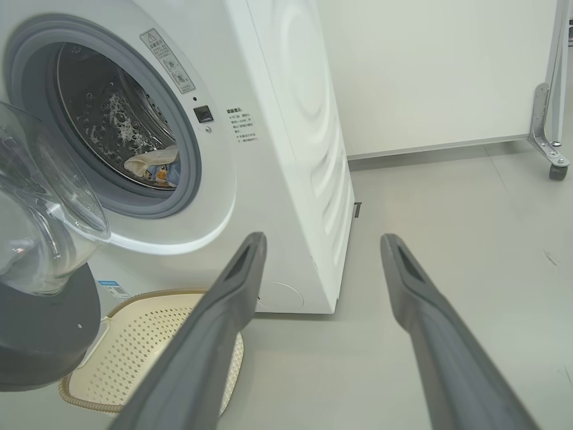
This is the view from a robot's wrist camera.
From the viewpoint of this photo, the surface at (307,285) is 535 millimetres away.
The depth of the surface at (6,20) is 373 millimetres.
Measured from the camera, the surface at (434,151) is 1035 millimetres away.
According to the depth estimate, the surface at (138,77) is 373 millimetres from the camera.
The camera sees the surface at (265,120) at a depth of 358 millimetres.
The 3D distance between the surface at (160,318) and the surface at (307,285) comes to 331 millimetres.
